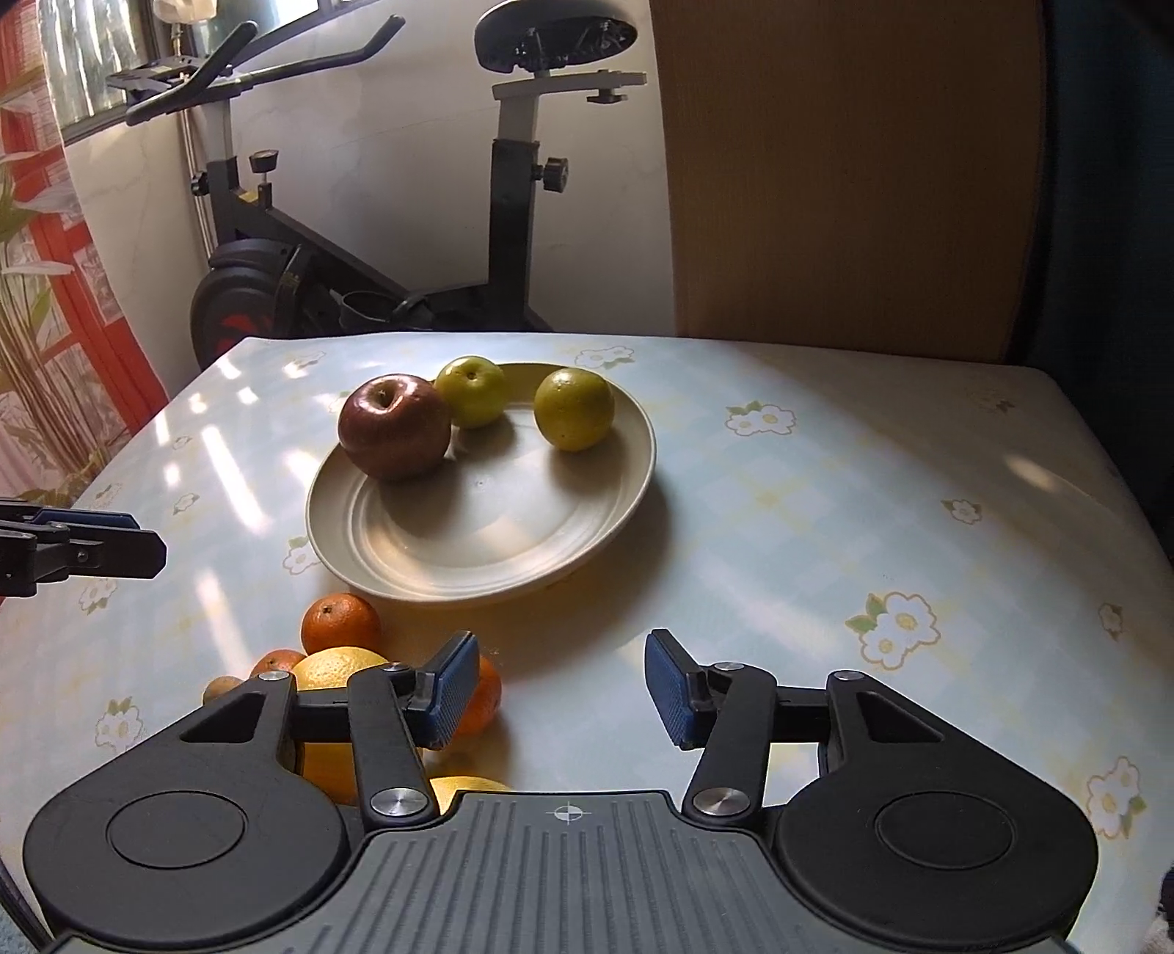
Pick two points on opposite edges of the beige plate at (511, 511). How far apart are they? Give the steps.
Real size ≈ 18.8 cm
Edge pixels: (330, 570), (646, 415)
Size in pixels = √((646 − 330)² + (570 − 415)²) = 352 px
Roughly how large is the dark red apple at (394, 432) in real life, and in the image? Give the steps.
Real size ≈ 6.2 cm
Edge pixels: (394, 374), (394, 480)
Size in pixels = 480 − 374 = 106 px
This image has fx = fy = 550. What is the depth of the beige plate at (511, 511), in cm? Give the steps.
Depth = focal length × real size ÷ size in pixels = 550 × 18.8 ÷ 352 = 29.4 cm
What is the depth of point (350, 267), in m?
0.836
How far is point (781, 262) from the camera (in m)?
0.383
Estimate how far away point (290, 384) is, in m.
0.472
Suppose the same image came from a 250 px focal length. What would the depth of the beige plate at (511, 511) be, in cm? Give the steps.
Depth = focal length × real size ÷ size in pixels = 250 × 18.8 ÷ 352 = 13.4 cm
